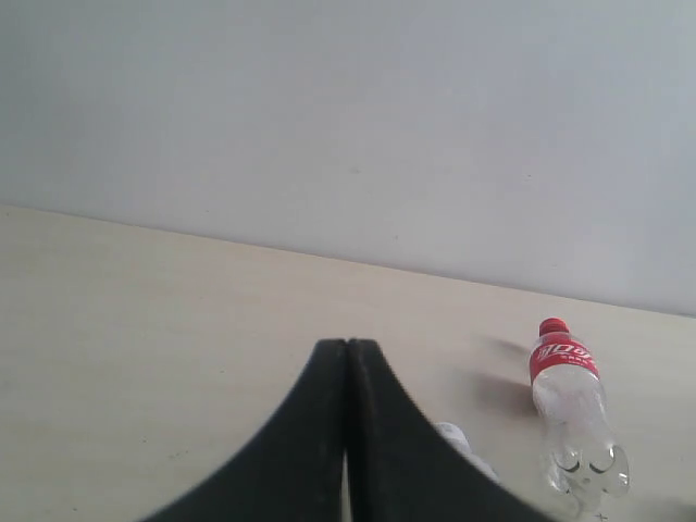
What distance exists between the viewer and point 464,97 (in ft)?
2.157

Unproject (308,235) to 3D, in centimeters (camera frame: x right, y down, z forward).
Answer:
(-5.0, -0.2, 71.3)

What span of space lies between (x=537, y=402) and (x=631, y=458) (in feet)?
0.369

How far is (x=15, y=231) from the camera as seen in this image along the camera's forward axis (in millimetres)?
590

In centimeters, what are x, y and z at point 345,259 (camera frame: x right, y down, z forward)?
(-0.1, 3.1, 73.8)

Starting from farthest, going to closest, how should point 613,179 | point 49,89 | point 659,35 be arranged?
point 613,179 > point 659,35 > point 49,89

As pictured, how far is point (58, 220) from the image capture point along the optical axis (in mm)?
638

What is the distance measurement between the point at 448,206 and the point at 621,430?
12.98 inches

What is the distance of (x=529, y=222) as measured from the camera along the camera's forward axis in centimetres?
74.7

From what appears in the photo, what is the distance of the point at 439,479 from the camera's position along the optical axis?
0.221 feet

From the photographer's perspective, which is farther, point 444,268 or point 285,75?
point 444,268

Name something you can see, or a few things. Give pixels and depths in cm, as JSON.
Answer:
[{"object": "red-labelled bottle", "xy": [571, 396], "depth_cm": 41.9}]

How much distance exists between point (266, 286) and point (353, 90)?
252 mm

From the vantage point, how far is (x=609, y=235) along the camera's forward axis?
77.2cm

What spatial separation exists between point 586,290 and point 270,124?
1.738 feet

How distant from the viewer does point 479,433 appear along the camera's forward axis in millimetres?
458

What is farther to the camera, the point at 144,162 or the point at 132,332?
the point at 144,162

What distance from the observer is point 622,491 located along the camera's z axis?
1.343 feet
